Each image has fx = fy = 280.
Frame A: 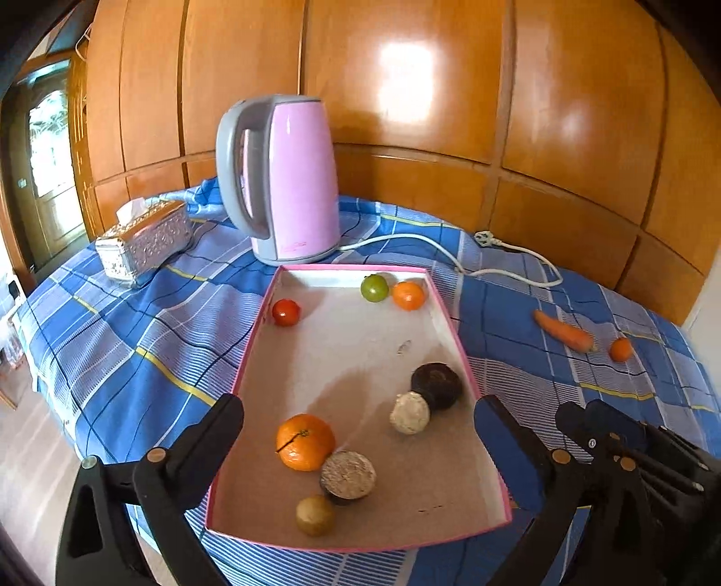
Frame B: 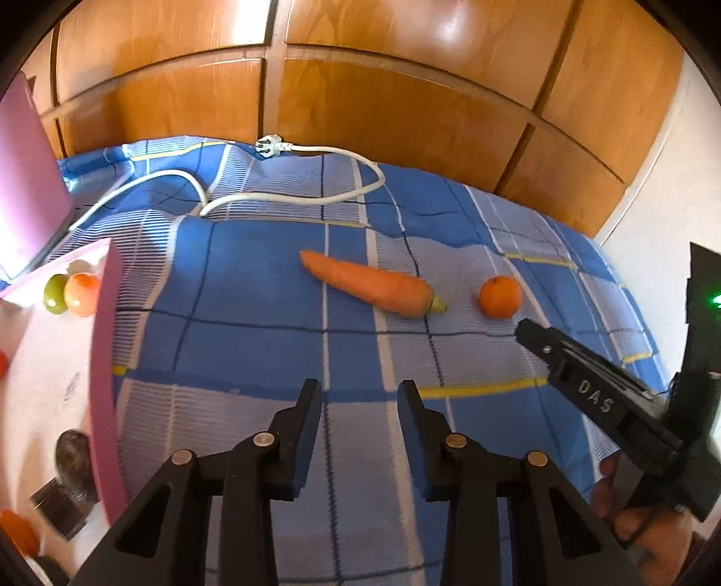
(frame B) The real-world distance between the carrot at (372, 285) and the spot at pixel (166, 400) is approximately 6 in.
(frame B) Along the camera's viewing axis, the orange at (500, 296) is 8 in out.
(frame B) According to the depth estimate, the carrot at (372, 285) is 8 in from the camera.
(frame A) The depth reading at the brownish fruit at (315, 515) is 5 in.
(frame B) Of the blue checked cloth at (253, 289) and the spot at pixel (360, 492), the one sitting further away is the blue checked cloth at (253, 289).
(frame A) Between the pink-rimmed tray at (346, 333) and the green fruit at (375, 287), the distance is 3 in.
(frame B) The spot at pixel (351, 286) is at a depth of 8 in.
